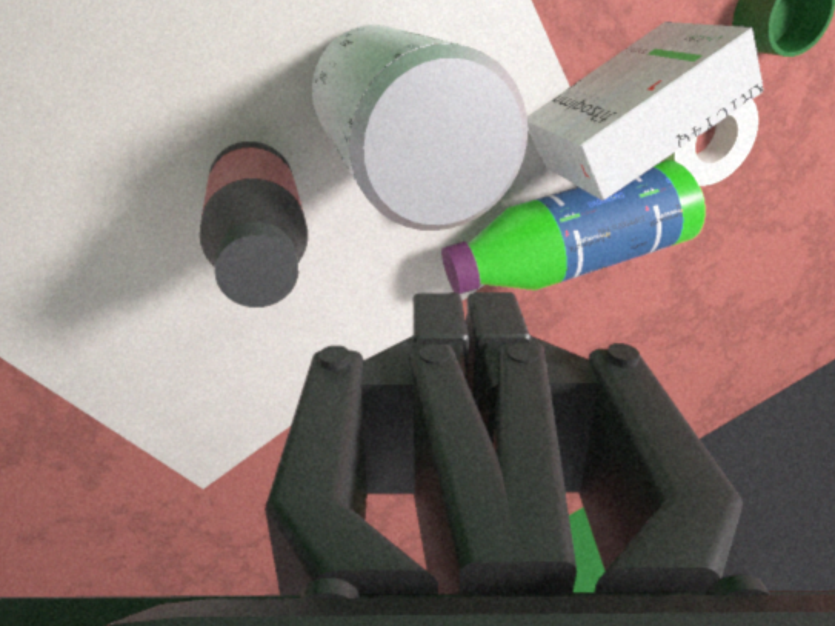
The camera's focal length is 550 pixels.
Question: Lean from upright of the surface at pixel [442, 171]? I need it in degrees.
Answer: 90

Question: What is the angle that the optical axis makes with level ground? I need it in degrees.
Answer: 55

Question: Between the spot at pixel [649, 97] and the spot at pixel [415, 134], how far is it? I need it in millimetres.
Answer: 148

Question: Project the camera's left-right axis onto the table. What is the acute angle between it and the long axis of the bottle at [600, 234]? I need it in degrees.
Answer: 11

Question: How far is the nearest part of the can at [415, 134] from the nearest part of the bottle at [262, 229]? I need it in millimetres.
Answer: 27

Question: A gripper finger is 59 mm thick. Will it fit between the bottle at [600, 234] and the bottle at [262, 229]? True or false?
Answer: True.

